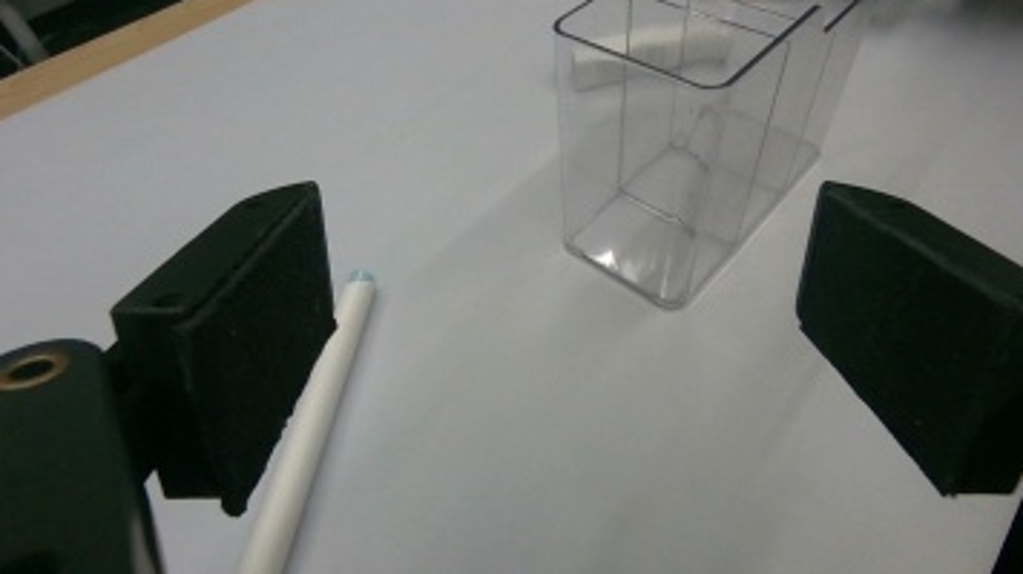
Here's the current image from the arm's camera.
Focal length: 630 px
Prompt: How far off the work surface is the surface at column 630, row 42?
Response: about 7.9 centimeters

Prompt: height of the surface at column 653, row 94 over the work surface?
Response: about 9.3 centimeters

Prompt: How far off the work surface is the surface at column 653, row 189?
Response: about 5.6 centimeters

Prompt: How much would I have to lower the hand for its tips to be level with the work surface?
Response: about 12.3 centimeters

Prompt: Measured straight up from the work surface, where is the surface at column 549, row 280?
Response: about 0.0 centimeters

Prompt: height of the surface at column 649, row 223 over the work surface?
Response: about 4.0 centimeters

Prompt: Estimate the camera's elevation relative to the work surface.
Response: about 19.9 centimeters

